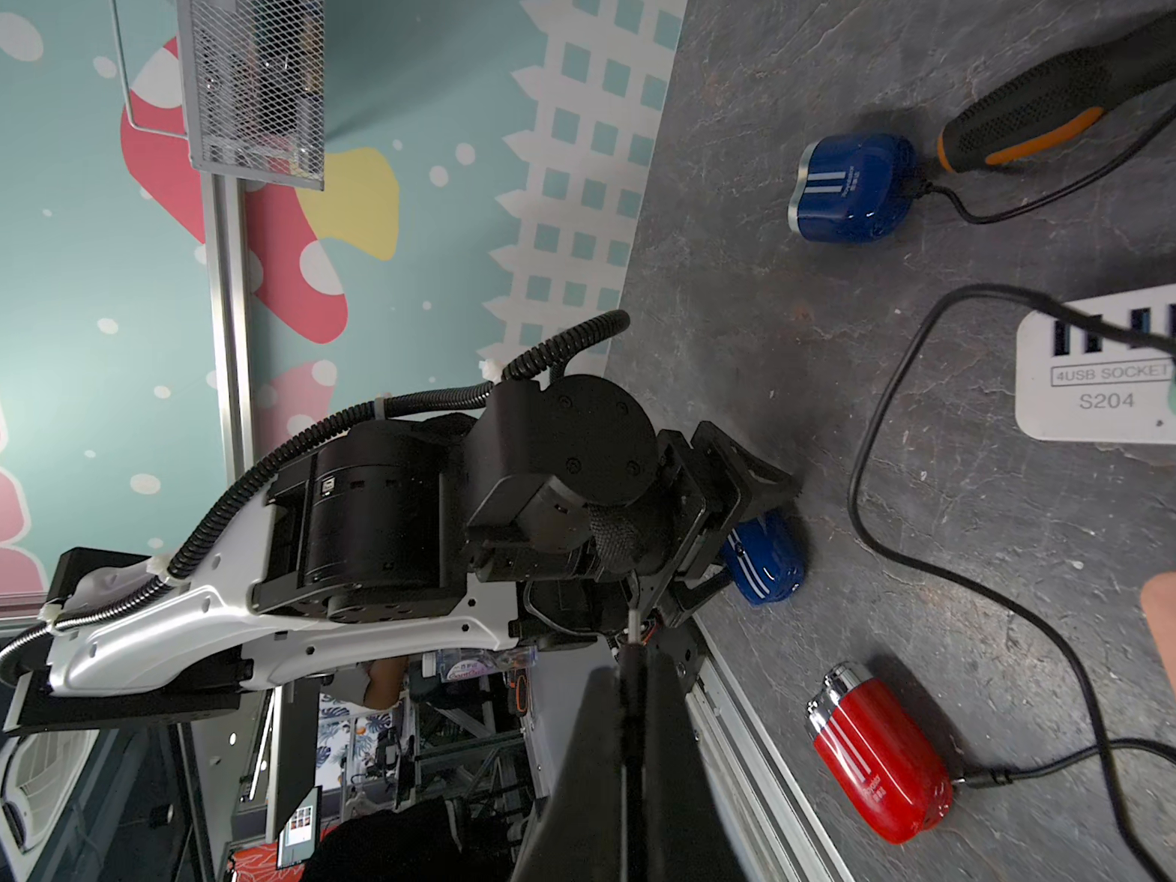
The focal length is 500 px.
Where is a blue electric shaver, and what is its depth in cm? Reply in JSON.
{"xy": [767, 560], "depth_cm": 32.6}
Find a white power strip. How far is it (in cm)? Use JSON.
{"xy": [1086, 378], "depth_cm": 18.2}
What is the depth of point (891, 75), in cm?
29.4
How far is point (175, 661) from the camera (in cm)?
29.0
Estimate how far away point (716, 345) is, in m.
0.44
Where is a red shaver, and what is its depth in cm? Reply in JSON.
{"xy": [884, 760], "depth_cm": 24.7}
